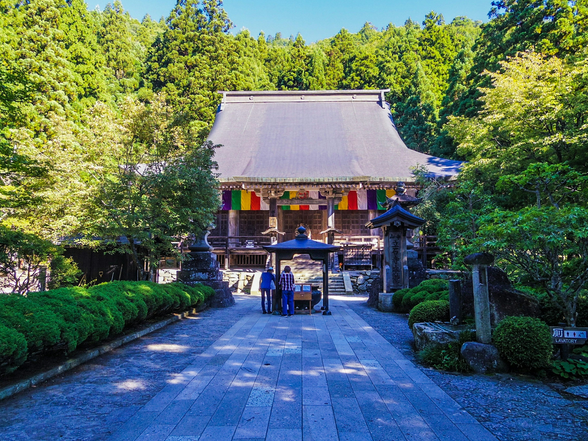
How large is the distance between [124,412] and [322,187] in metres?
14.9

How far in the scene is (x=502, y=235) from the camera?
4.97 metres

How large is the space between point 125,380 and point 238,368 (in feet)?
4.09

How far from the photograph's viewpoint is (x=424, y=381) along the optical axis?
163 inches

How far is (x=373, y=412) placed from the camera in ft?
10.6

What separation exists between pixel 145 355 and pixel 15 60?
1821 cm

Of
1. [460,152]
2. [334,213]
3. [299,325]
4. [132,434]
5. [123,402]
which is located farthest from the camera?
[334,213]

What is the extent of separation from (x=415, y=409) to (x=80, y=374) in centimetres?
364

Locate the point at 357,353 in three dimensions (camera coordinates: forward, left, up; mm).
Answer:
(5407, -905, -1885)

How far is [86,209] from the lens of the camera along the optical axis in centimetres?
902

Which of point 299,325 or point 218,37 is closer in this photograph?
point 299,325

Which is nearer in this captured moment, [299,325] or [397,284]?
[299,325]

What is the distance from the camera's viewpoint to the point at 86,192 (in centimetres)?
881

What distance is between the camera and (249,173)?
17619mm

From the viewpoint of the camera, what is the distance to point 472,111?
20.0 metres

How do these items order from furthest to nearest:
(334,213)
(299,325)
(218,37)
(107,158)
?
1. (218,37)
2. (334,213)
3. (107,158)
4. (299,325)

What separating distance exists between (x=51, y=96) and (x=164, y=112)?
1244cm

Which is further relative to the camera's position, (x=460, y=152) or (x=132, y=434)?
(x=460, y=152)

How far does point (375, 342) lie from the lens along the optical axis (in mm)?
6195

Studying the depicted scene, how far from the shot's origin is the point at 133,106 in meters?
9.64

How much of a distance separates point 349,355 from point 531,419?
2.40 metres

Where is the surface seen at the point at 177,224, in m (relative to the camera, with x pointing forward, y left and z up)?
(9.43, 2.94, -0.10)

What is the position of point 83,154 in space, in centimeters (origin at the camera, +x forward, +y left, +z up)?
(1063, 604, 190)
